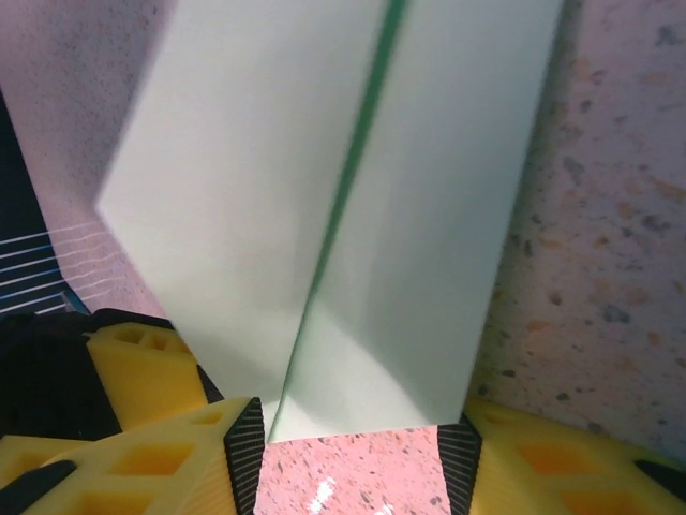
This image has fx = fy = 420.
Input: Is the surface at (x=661, y=355) less than 8.1 cm away from where the picture was taken? Yes or no?
Output: Yes.
Input: How far back from the lens is the surface at (x=432, y=50) in cm?
Output: 7.0
Input: Which is closer to where the photo was taken from, the surface at (x=334, y=107) or the surface at (x=588, y=224)?
Output: surface at (x=588, y=224)
Input: Do you think the surface at (x=570, y=202) or the surface at (x=103, y=76) is closer to the camera?
Output: surface at (x=570, y=202)
Input: How far is the surface at (x=570, y=202) to the surface at (x=588, y=224) in cm?
Output: 0.4
